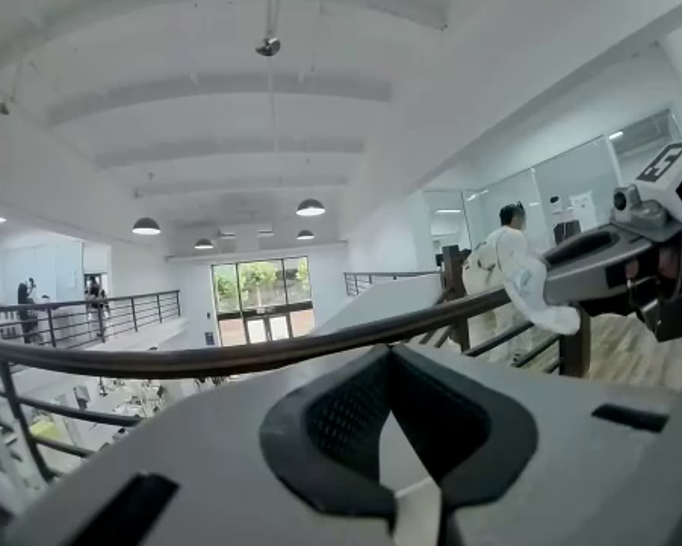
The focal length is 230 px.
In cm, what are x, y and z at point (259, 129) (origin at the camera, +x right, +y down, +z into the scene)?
(-160.9, -256.8, 368.8)

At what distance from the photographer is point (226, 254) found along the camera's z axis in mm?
7068

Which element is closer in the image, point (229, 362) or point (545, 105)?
point (229, 362)

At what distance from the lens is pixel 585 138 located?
1635 millimetres

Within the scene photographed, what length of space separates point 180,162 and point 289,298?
15.883 feet

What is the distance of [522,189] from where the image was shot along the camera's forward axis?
294.9cm

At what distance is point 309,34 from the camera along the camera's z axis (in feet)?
5.92

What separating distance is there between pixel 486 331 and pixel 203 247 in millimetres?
7483

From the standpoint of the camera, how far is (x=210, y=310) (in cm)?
749.6

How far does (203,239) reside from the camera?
259.63 inches

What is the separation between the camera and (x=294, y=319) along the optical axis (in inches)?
296.23

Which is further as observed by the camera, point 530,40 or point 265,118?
point 265,118

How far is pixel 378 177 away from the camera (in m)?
3.97

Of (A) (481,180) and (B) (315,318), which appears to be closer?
(A) (481,180)

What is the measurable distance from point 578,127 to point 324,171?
523.2 centimetres

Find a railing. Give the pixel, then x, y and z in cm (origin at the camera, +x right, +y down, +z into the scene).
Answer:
[200,357], at (-41.2, 25.3, 63.5)

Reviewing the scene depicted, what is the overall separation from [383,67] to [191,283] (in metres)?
8.16

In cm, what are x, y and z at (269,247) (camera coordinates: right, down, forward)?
(-221.5, -75.9, 708.9)
